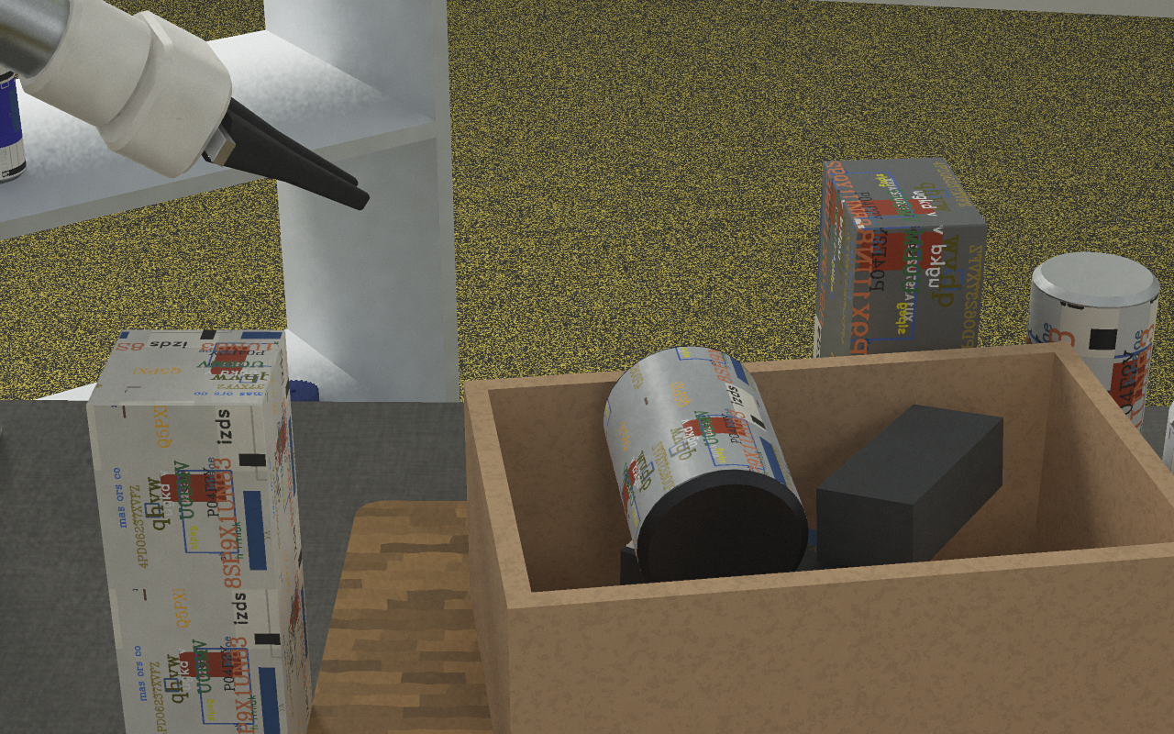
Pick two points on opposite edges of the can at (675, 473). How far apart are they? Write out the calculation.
Physical size: about 7.2 cm
Endpoints: (619, 488), (779, 447)
Size in the image = sqrt((779 - 619)^2 + (488 - 447)^2) = 165 px
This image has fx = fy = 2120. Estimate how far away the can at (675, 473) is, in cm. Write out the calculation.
Distance from the camera = focal length * physical size / size in the image = 2120 * 7.2 / 165 = 92.5 cm
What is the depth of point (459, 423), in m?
1.229
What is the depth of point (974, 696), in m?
0.885
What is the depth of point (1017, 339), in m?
2.913
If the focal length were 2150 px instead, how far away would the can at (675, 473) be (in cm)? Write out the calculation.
Distance from the camera = focal length * physical size / size in the image = 2150 * 7.2 / 165 = 93.8 cm
